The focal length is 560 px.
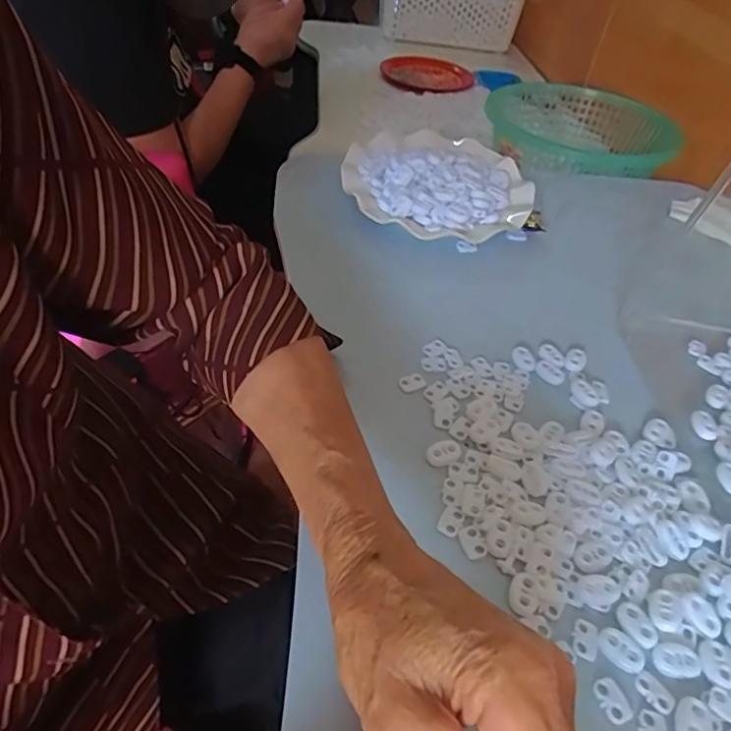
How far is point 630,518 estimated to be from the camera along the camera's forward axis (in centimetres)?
32.1

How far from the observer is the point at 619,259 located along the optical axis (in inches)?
21.57

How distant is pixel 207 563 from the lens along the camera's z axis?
0.407 m

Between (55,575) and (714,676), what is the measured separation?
0.345 m

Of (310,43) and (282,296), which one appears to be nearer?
(282,296)

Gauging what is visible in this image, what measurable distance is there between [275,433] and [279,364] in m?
0.037

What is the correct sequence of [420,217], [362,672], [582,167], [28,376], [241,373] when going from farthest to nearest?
[582,167], [420,217], [241,373], [28,376], [362,672]

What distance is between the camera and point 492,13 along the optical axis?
4.047ft

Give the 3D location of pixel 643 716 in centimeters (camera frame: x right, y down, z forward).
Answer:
(12.6, 15.9, 25.3)

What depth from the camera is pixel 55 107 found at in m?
0.233

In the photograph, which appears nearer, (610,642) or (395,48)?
(610,642)

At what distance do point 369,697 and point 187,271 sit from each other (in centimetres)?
22.5

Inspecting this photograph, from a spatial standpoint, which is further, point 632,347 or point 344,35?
point 344,35

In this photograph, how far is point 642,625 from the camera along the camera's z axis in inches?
10.95

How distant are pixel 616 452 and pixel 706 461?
5.6 cm

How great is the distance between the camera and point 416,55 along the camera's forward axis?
1.148 metres

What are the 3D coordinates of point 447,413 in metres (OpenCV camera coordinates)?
(0.054, 0.032, 0.370)

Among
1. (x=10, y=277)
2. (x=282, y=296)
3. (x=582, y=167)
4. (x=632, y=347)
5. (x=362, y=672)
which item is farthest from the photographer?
(x=582, y=167)

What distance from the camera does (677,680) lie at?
0.864 feet

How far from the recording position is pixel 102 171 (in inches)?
9.93

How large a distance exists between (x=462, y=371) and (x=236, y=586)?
22.9 centimetres

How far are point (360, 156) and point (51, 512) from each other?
1.377 ft

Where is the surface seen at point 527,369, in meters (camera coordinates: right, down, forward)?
(0.118, 0.003, 0.406)
